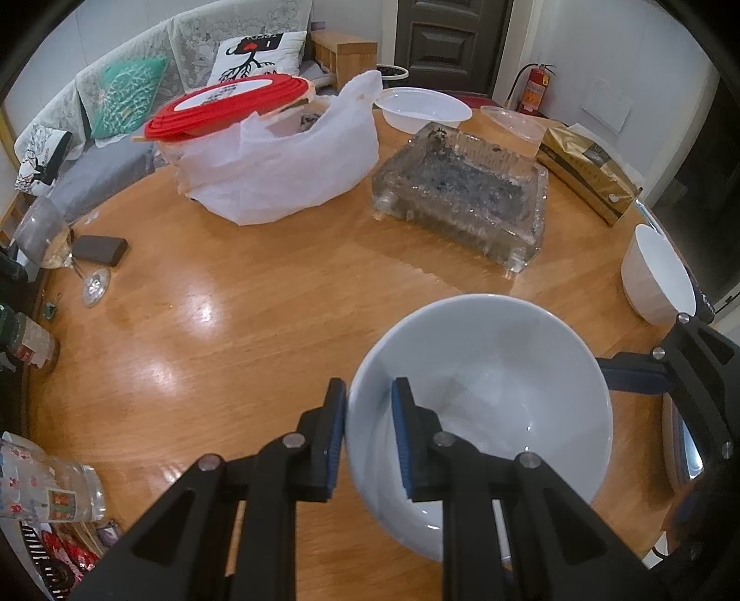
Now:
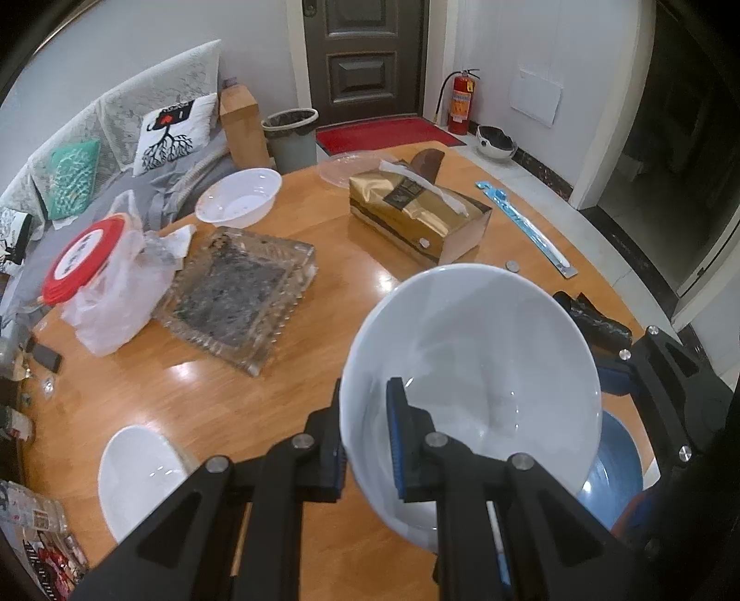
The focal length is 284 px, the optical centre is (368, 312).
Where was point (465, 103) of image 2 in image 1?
[538, 95]
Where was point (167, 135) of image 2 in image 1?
[252, 60]
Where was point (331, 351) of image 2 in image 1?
[569, 265]
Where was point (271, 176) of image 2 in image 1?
[451, 101]
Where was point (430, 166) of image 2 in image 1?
hidden
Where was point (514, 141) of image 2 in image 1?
hidden
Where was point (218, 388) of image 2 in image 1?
[471, 281]
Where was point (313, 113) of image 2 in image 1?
[404, 72]
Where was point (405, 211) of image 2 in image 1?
[602, 168]
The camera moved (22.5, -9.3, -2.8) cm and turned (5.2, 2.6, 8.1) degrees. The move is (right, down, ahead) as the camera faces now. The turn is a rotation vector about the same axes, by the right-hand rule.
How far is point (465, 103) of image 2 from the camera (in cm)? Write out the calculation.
In image 1: (538, 95)
Lens distortion: too large to triangulate
Depth ≈ 141.1 cm
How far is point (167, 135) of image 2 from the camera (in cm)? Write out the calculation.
In image 1: (252, 60)
Lens distortion: too large to triangulate
Depth ≈ 77.8 cm
